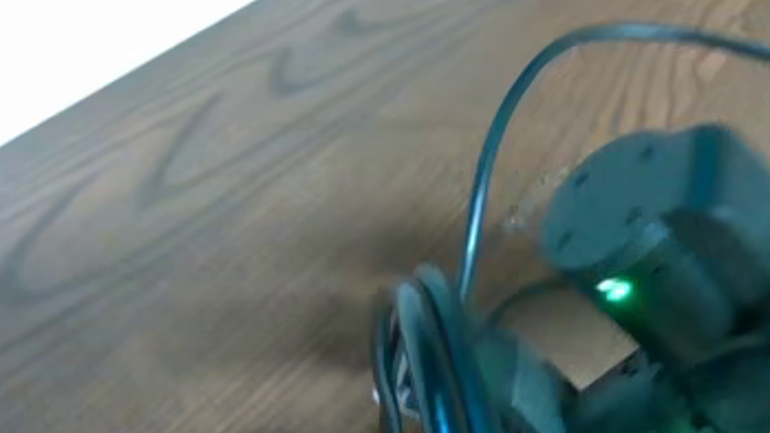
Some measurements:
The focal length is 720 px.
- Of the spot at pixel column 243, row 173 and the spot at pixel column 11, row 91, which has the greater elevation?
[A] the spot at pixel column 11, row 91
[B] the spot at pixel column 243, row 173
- A
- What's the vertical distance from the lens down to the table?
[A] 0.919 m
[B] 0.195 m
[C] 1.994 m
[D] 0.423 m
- D
